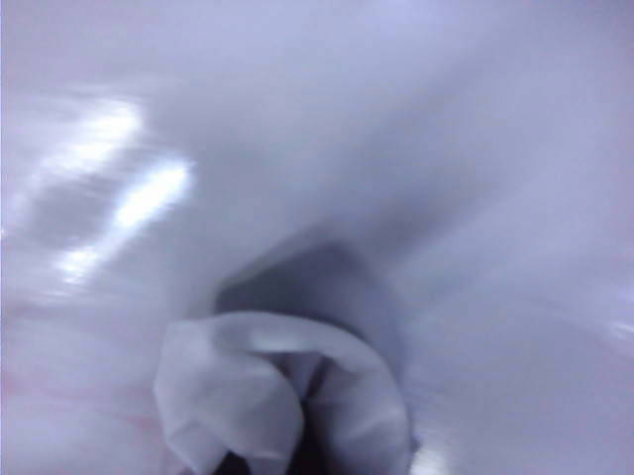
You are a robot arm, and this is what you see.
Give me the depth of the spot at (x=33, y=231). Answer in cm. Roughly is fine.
11
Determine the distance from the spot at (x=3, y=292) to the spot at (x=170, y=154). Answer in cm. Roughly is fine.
7
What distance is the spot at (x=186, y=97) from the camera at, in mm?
92
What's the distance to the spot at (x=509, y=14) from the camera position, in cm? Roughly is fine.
8
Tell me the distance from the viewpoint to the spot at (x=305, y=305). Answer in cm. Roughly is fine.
10
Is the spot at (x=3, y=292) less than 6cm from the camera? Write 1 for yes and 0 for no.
0
